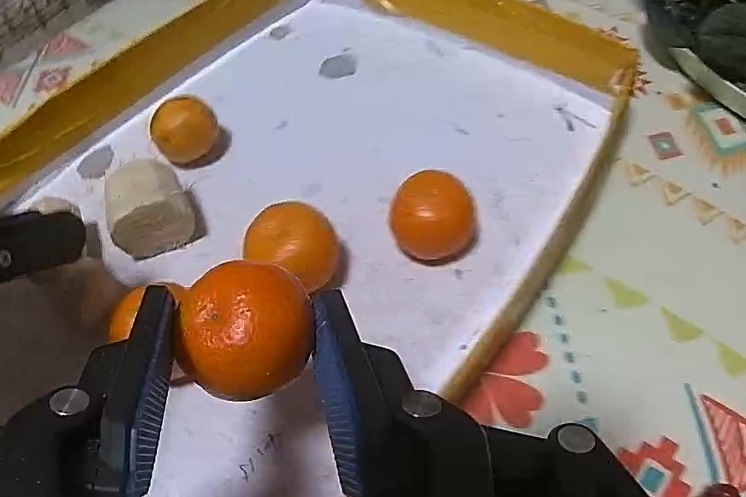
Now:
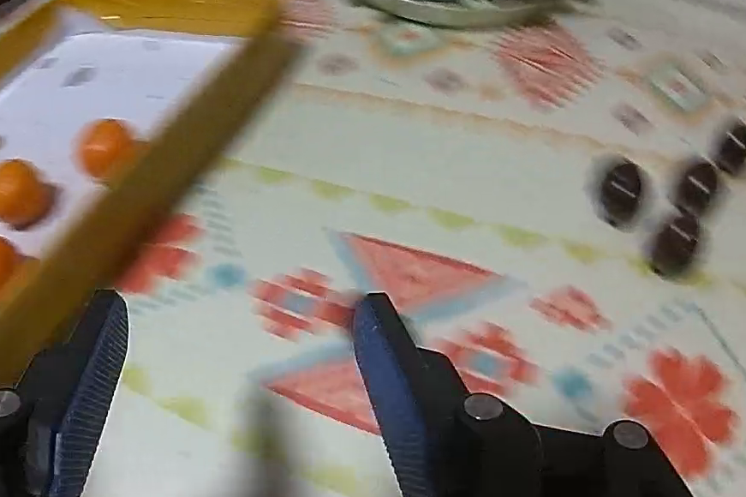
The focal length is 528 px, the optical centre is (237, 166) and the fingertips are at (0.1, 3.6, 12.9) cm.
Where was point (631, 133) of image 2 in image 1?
out of view
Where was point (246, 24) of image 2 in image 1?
[591, 70]
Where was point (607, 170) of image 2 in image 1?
out of view
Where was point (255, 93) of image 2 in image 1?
[603, 171]
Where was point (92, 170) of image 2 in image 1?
[419, 247]
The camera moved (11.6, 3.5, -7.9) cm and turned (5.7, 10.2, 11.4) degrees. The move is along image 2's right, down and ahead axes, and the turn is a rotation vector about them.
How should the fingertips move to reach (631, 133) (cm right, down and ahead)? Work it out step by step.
Match in image 1: out of view, so can't triangulate
Depth by eye ≈ 22.3 cm
Right of the camera ≈ 21.0 cm
Down from the camera ≈ -1.8 cm
From the fingertips = (right, down, depth) − fingertips = (21.0, -1.8, 22.3) − (0.1, 3.6, 12.9) = (20.9, -5.4, 9.4) cm
Would the fingertips close on that exact spot? no
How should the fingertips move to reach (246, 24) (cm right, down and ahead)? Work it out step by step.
Match in image 1: (591, 70)
Lens distortion: too large to triangulate
Depth by eye ≈ 34.5 cm
Right of the camera ≈ 0.6 cm
Down from the camera ≈ -9.5 cm
From the fingertips = (right, down, depth) − fingertips = (0.6, -9.5, 34.5) − (0.1, 3.6, 12.9) = (0.5, -13.1, 21.6) cm
Would the fingertips close on that exact spot? no
